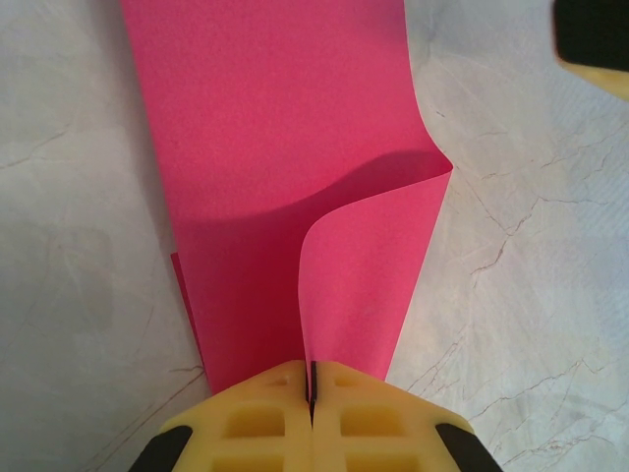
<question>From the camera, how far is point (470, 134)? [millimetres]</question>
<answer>152 mm from the camera.</answer>
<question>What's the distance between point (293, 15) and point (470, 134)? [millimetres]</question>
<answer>Roughly 86 mm in a straight line.</answer>
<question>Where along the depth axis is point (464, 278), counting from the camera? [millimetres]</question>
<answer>The camera is 141 mm from point (464, 278).</answer>
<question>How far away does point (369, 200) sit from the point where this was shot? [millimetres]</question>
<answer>It's roughly 109 mm from the lens.</answer>
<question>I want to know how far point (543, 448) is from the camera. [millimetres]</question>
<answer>The camera is 163 mm from point (543, 448).</answer>
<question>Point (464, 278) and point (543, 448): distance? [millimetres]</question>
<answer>About 90 mm.</answer>
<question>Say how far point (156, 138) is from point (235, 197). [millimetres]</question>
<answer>approx 20 mm</answer>
